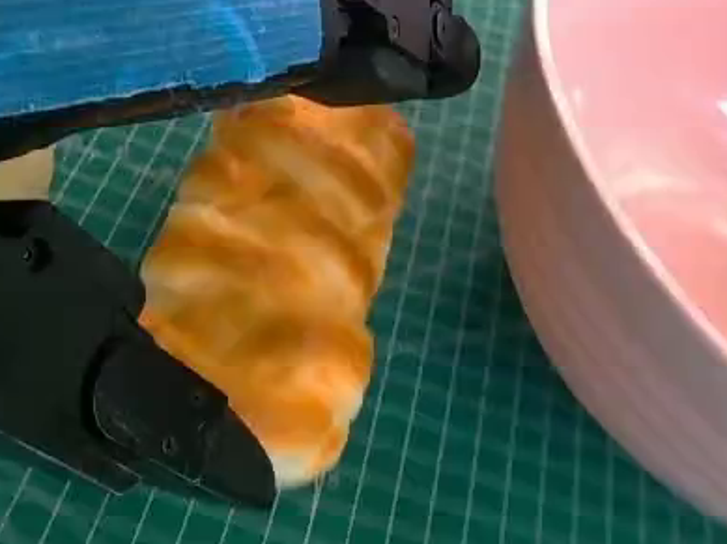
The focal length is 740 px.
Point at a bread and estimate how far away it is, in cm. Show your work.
Position in the image: (279, 264)
Edges: (144, 258), (371, 303)
Apparent span = sqrt((371 - 144)**2 + (303 - 258)**2) = 231 px
True span ~ 5.5 cm
Depth = focal length * true span / apparent span = 740 * 5.5 / 231 = 17.6 cm
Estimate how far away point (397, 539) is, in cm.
18.3
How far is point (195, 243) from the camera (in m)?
0.171
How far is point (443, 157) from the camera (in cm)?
26.2
